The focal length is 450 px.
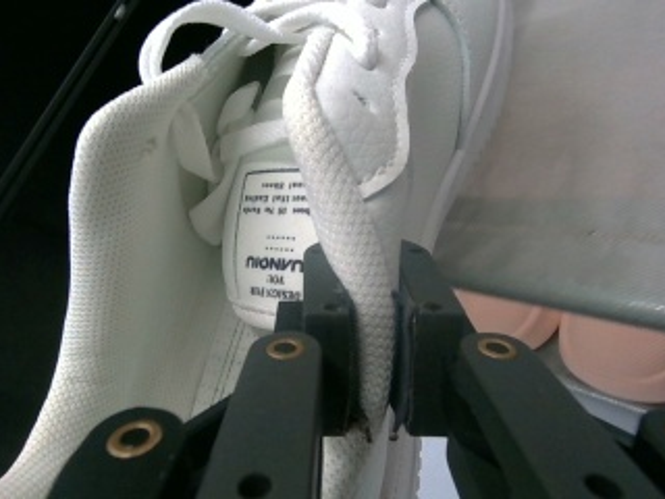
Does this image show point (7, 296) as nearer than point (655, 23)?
No

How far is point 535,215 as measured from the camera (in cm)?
16.9

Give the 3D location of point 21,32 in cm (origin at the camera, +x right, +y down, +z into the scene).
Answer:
(-66.6, -46.6, 94.7)

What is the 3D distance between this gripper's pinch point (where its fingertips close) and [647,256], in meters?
0.088

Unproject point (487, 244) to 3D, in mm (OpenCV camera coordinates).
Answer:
(61, -2, 178)

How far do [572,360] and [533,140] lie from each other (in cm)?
17.4

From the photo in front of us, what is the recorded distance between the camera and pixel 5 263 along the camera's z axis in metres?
1.001

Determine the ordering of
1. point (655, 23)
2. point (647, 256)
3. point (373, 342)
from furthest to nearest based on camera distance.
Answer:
1. point (655, 23)
2. point (647, 256)
3. point (373, 342)

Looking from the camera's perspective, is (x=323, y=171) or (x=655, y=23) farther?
(x=655, y=23)

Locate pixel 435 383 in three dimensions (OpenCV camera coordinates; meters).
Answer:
(0.017, 0.023, 0.077)

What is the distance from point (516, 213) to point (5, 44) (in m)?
1.161

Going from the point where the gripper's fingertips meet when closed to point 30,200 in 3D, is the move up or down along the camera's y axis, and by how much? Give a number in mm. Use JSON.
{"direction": "up", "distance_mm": 118}

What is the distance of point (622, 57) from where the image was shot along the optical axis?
17.1cm

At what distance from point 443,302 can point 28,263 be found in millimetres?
1190

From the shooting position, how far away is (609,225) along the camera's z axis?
0.147 meters

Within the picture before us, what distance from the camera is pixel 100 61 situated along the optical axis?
40.00 inches

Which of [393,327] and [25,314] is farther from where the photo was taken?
[25,314]

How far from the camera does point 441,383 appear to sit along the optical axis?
0.077m

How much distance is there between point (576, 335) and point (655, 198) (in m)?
0.175

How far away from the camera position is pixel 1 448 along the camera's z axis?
100.8 cm

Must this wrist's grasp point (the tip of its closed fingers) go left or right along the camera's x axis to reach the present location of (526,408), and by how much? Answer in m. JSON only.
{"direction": "right", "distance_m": 0.018}

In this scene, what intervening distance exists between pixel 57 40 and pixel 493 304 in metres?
1.093

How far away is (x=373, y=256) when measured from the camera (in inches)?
3.36

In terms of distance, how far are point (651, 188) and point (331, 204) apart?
115mm

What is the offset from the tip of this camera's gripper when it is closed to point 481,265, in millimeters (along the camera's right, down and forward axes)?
(51, 0, 63)

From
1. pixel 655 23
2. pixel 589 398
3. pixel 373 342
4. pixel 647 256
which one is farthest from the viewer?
pixel 589 398

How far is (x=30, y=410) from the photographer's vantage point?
1.038m
